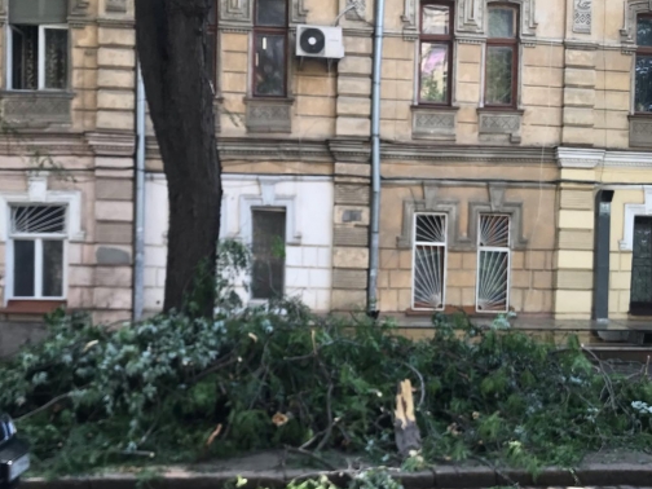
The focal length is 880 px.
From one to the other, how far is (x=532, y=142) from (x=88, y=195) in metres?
8.32

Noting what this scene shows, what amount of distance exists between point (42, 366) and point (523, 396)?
4.94m

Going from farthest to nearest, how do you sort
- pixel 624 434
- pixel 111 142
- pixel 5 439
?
pixel 111 142 → pixel 624 434 → pixel 5 439

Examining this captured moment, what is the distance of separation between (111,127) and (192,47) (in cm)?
756

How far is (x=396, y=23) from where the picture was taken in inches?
653

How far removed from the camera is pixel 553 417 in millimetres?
8805

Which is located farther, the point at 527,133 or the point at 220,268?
the point at 527,133

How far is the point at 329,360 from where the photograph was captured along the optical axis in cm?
900

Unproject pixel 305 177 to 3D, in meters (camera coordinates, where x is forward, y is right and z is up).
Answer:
(16.53, -0.36, 1.23)

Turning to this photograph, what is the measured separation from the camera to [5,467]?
617 cm

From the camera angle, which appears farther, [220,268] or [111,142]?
[111,142]

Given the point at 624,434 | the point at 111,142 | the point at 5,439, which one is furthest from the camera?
the point at 111,142

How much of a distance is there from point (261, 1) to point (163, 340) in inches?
379

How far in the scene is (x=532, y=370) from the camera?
9439mm

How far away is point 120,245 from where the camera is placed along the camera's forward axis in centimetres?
1635

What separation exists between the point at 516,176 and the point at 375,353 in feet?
27.8

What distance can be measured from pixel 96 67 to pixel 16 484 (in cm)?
1137

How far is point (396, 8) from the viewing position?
16.6 metres

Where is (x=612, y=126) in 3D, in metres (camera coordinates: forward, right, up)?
(16.86, 5.54, 2.29)

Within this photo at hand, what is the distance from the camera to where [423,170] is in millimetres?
16623

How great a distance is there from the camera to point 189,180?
9.52 meters

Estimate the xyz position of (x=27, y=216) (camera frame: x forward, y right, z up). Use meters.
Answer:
(16.72, -5.47, 0.50)
